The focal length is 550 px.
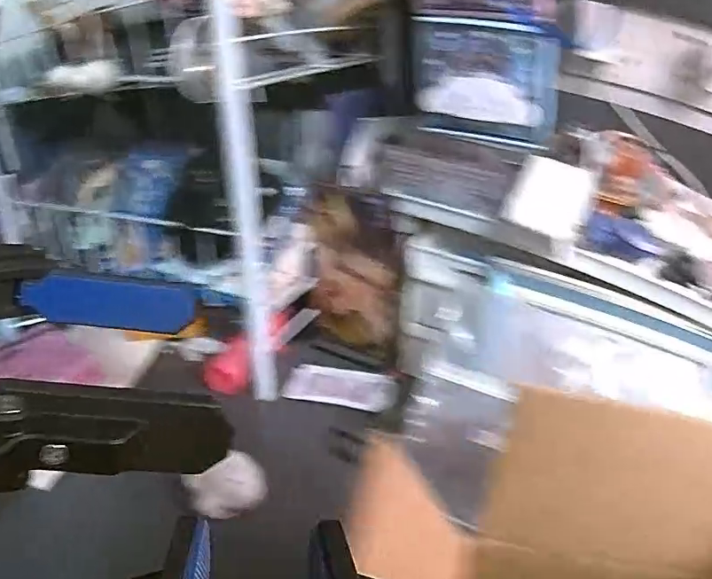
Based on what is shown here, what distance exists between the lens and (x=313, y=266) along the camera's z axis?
18.85 inches

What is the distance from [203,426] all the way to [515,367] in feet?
0.88

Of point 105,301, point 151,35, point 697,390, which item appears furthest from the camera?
point 151,35

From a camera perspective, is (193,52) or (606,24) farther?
(606,24)

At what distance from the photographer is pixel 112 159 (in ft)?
1.65

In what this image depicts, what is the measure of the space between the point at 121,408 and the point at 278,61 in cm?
34.2

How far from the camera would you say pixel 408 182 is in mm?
403

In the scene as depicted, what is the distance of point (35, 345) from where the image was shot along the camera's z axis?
44.3cm

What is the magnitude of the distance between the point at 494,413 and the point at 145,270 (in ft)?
1.03

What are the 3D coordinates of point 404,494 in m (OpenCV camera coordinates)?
(0.018, 0.068, 0.174)

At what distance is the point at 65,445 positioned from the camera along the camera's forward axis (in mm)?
103

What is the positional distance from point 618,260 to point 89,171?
19.37 inches

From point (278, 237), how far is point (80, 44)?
224 mm

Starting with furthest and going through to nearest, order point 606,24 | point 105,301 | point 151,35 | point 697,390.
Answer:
point 606,24, point 151,35, point 697,390, point 105,301

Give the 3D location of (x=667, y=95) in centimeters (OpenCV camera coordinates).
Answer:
(29.1, -18.9, 42.4)

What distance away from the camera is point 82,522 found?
0.32 metres

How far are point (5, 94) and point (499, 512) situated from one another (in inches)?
21.70

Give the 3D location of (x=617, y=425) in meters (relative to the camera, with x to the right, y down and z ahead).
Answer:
(0.102, 0.046, 0.188)

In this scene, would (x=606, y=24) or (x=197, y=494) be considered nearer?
(x=197, y=494)

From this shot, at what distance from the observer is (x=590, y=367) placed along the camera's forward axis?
0.34 meters

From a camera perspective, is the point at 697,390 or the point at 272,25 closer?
the point at 697,390

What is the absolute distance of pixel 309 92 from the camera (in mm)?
576

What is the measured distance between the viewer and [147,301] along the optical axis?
0.19 m
